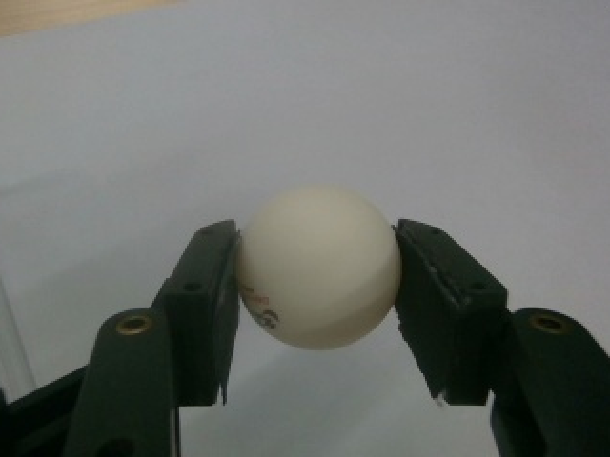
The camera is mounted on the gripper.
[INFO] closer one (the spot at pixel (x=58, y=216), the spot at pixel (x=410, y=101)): spot at pixel (x=58, y=216)
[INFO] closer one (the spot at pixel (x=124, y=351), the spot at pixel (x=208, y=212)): spot at pixel (x=124, y=351)
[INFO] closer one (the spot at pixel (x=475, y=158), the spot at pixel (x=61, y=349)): spot at pixel (x=61, y=349)
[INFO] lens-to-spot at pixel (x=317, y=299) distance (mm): 73
